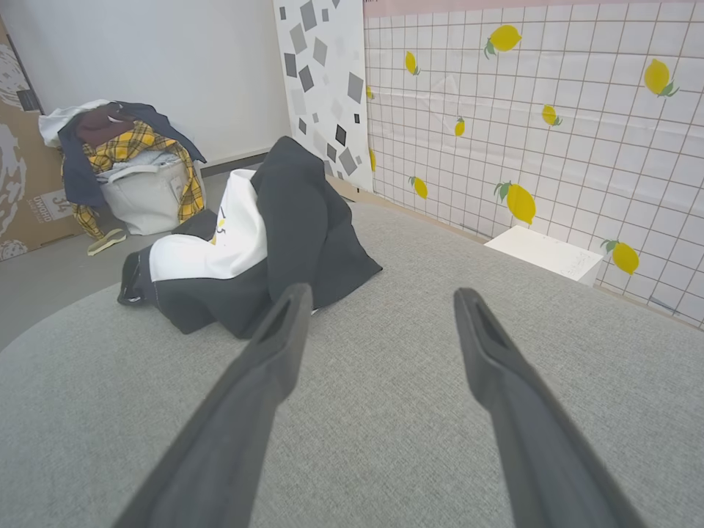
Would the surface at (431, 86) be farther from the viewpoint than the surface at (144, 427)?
Yes.

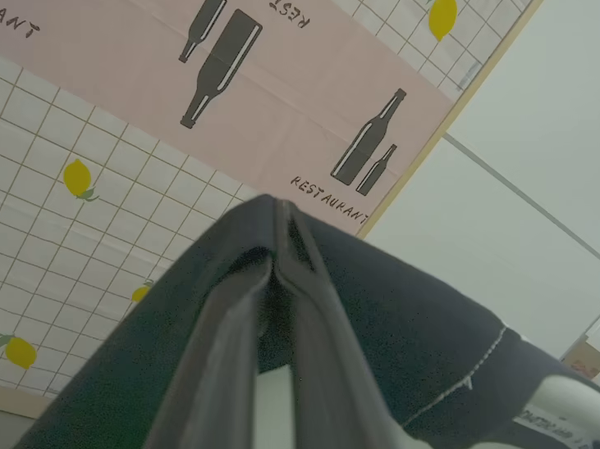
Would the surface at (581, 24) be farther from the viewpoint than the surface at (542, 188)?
No.

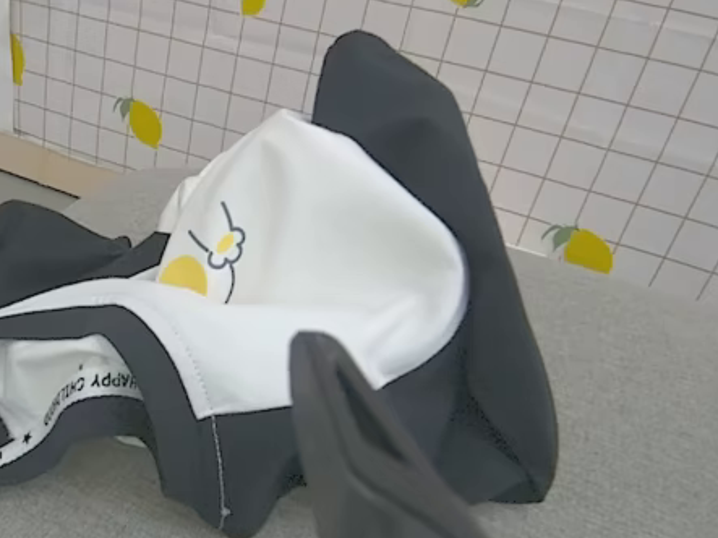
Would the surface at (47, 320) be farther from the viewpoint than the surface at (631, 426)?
No.

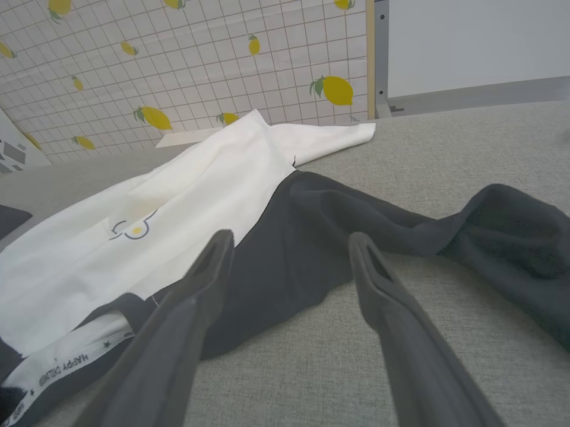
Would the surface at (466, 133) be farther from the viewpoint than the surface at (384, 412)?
Yes.

